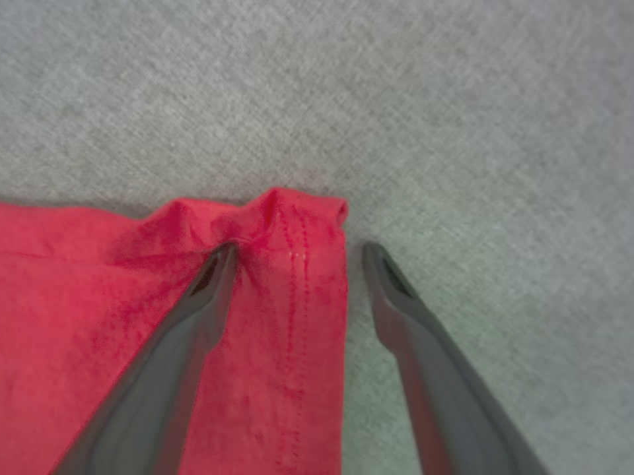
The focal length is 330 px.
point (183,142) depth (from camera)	0.079 meters
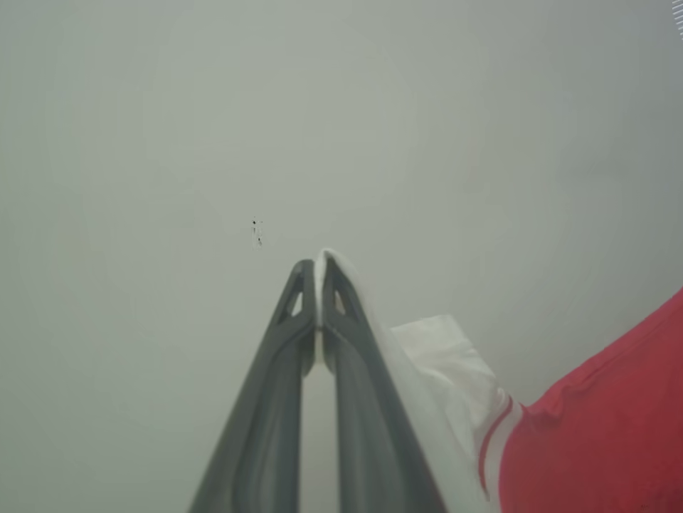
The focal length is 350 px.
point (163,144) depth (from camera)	0.479 meters
